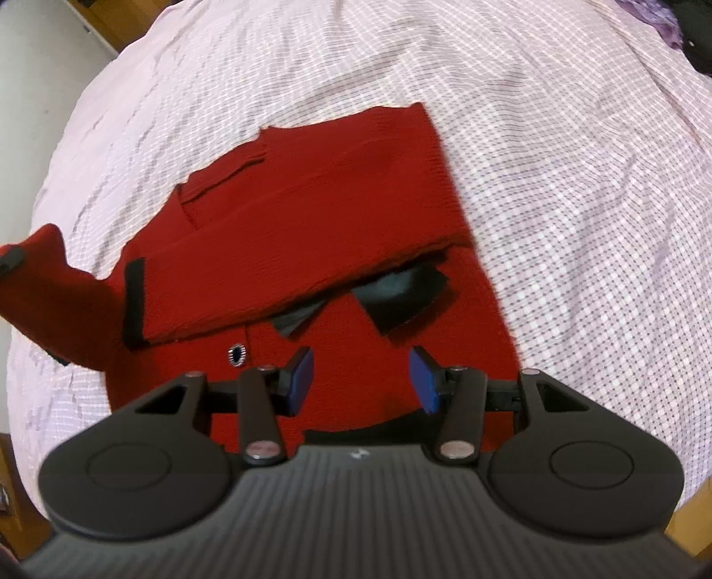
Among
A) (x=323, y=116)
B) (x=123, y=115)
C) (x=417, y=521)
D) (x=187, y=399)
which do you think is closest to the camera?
(x=417, y=521)

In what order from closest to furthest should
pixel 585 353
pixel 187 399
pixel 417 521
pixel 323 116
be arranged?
1. pixel 417 521
2. pixel 187 399
3. pixel 585 353
4. pixel 323 116

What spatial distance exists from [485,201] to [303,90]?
0.863 feet

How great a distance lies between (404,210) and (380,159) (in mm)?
63

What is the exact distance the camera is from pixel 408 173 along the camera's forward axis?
26.8 centimetres

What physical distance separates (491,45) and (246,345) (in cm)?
43.7

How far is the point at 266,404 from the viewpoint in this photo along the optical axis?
76mm

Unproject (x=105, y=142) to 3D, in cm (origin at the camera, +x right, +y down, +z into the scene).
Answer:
(-57.0, -32.0, 50.7)

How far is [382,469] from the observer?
5.3cm

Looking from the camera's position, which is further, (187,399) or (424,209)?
(424,209)

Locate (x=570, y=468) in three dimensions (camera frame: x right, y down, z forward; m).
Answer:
(0.039, 0.034, 0.047)

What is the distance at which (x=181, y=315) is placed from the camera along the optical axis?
0.291 m

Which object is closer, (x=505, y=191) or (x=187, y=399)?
(x=187, y=399)

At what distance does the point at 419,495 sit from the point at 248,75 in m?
0.528

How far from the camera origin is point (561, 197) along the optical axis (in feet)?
0.779

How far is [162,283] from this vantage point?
12.36 inches

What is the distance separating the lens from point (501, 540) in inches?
1.38

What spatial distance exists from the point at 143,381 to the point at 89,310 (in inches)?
3.89

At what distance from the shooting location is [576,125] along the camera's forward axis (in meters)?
0.256

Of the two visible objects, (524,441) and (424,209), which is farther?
(424,209)

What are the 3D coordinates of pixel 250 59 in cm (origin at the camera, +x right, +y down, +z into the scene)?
(-18.2, -36.6, 41.4)

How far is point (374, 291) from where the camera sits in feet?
0.810

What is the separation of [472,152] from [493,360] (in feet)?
0.583
